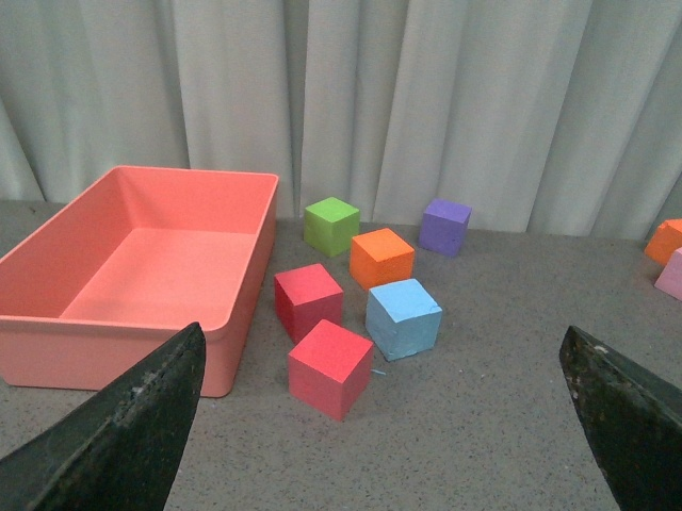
In gripper coordinates, how is the block at (x=330, y=362) offset from the fingertips?
[A] 0.018 m left; 0.205 m down; 0.209 m forward
[B] 0.018 m left; 0.205 m up; 0.209 m forward
A

